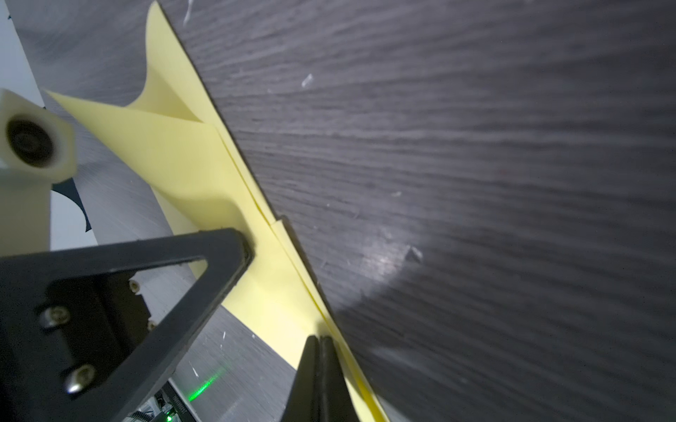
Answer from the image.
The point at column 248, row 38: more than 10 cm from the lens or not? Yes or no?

No.

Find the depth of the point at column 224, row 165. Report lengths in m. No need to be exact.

Around 0.10 m.

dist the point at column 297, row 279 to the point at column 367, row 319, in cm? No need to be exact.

About 3 cm.

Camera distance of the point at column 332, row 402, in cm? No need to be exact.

Roughly 6 cm from the viewpoint.

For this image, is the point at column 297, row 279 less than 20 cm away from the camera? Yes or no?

Yes.

